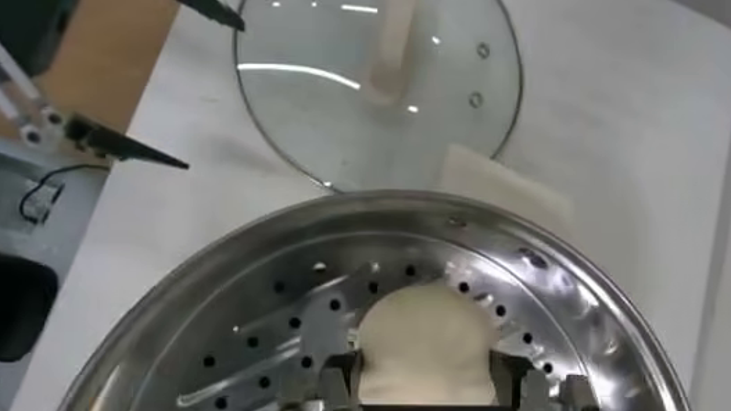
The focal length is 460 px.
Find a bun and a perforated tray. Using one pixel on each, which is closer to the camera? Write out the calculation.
Bun: pixel (425, 345), depth ≈ 22.5 cm
Perforated tray: pixel (254, 379), depth ≈ 26.4 cm
Depths: 22.5 < 26.4
Answer: bun
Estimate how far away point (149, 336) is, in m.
0.247
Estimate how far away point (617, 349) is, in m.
0.253
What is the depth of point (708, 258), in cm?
49.0
